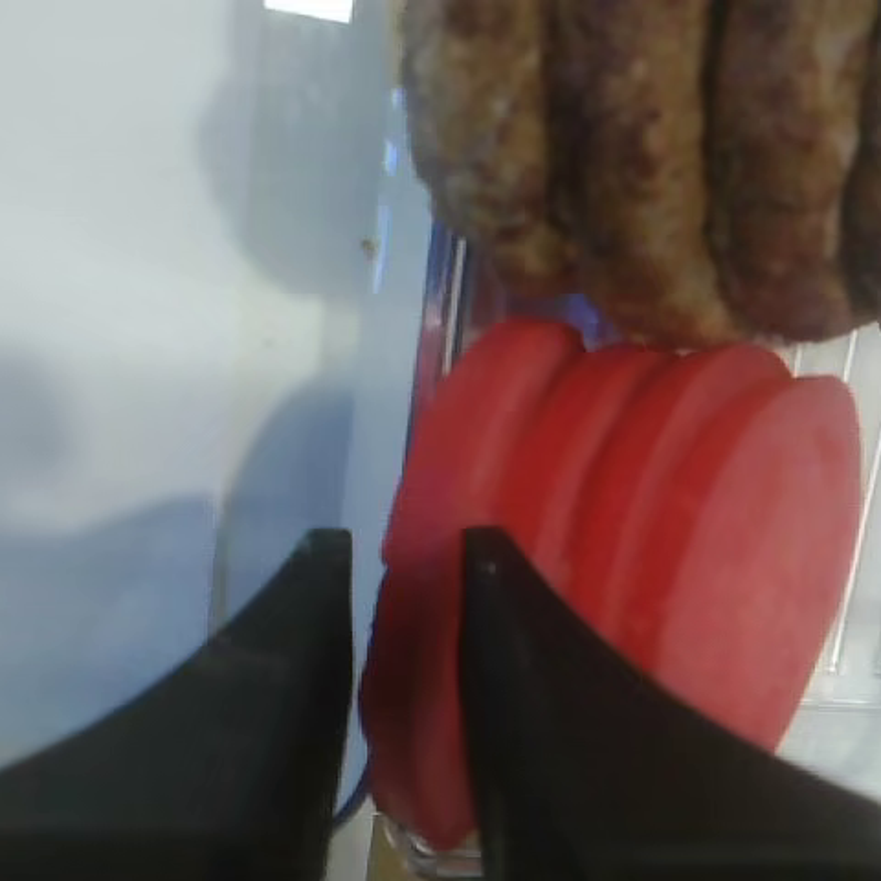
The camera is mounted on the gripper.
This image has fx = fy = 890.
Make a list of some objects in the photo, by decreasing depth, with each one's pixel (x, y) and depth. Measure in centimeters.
brown sausage: [788, 85]; 10.7 cm
brown sausage: [628, 74]; 9.9 cm
brown sausage: [474, 78]; 9.7 cm

